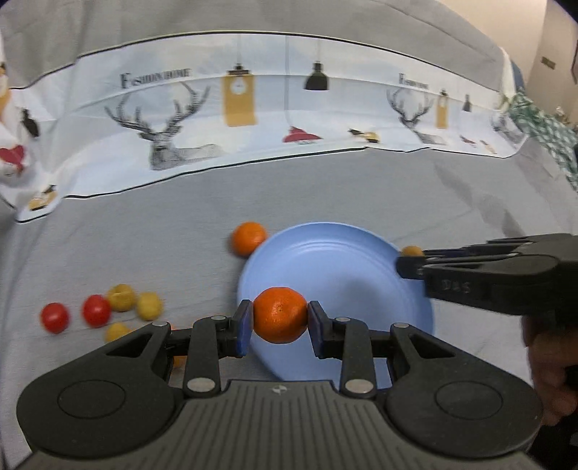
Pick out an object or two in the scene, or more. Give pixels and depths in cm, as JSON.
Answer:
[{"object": "orange", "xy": [280, 315], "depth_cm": 14.6}]

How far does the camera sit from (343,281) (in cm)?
28.1

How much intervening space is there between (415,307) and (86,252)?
38.3 cm

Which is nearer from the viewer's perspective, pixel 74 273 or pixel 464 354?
pixel 464 354

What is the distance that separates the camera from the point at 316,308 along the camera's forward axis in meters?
0.13

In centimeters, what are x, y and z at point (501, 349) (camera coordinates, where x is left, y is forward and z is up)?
(-28.0, 23.5, -13.6)

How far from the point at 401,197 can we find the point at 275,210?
21.4 centimetres

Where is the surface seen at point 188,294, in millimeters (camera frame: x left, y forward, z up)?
(94, 253, -52)

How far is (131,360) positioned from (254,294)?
0.19m

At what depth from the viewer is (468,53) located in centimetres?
56.3

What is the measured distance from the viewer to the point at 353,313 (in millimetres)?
257

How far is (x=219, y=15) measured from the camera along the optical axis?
0.34 metres

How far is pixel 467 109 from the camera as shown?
0.69m

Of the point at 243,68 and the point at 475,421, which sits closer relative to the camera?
the point at 475,421

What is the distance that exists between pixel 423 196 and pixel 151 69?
0.52m

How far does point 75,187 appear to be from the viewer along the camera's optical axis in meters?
0.31

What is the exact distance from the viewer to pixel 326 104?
0.53m
